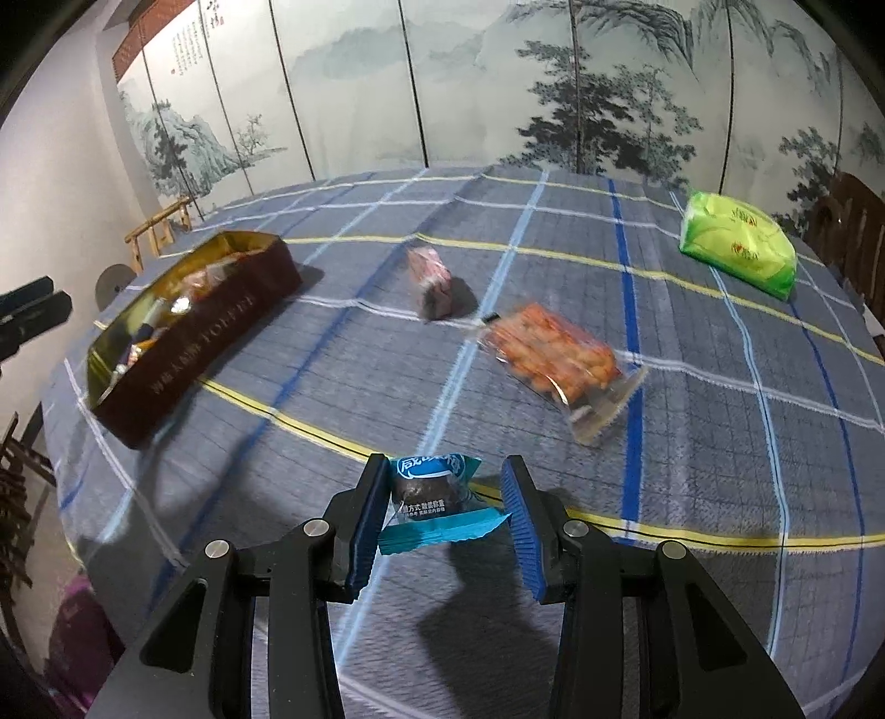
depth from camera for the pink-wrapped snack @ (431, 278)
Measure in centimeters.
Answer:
21.7
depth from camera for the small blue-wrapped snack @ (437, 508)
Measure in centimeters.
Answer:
10.4
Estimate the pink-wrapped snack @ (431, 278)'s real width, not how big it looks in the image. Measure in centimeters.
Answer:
2.3
